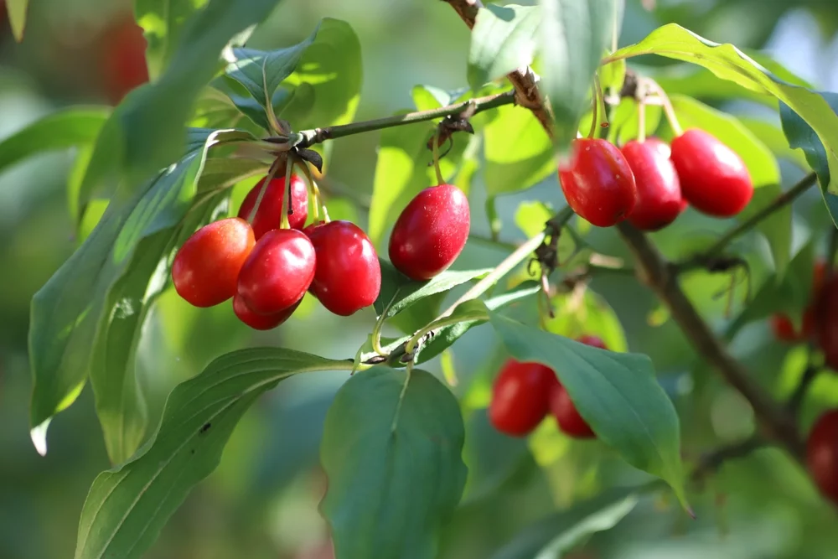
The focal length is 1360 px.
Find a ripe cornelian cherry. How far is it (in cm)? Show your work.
Location: (430, 232)
Edge pixels: (405, 274), (457, 188)
Apparent size = sqrt((457 - 405)**2 + (274 - 188)**2) = 100 px
Physical size ~ 1.7 cm
Depth = focal length * physical size / apparent size = 1360 * 1.7 / 100 = 23.1 cm
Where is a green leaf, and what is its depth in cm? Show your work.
Location: (95, 282)
Edge pixels: (32, 435), (195, 131)
Apparent size = sqrt((195 - 32)**2 + (435 - 131)**2) = 345 px
Physical size ~ 5.4 cm
Depth = focal length * physical size / apparent size = 1360 * 5.4 / 345 = 21.3 cm
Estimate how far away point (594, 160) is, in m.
0.216
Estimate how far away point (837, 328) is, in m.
0.291
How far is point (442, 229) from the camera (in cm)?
22.1
